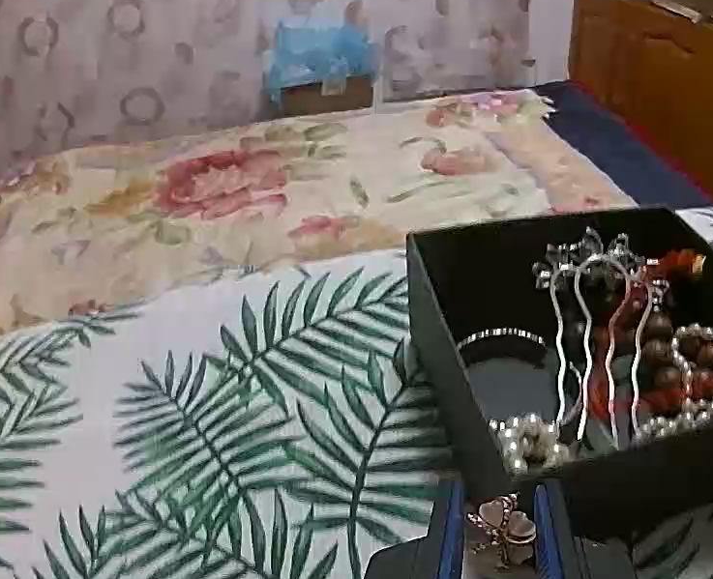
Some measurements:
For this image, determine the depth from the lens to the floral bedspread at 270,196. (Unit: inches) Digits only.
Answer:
41.9
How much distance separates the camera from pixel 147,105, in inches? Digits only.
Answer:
75.5
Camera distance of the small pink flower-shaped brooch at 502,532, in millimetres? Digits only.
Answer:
117
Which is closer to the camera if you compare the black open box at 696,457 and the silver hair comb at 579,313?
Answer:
black open box
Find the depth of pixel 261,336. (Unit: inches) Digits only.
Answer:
11.3
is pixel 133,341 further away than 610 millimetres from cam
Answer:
no
